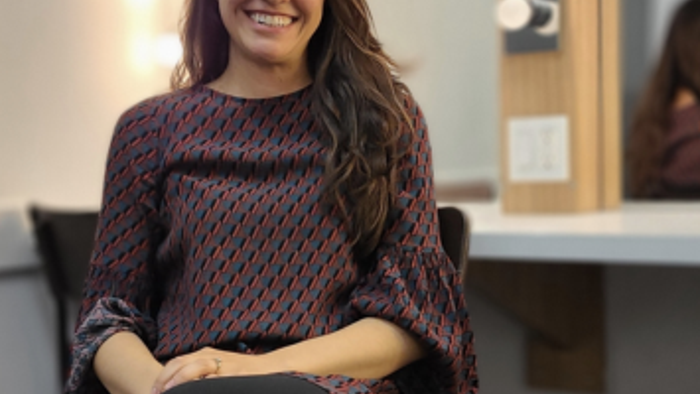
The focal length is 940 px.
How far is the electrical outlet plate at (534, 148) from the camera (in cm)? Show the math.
Endpoints: (537, 115), (537, 181)
Physical span ≈ 11.0 cm
Span in pixels = 181 - 115 = 66 px
Depth = focal length · physical span / span in pixels = 940 · 11.0 / 66 = 156.7 cm
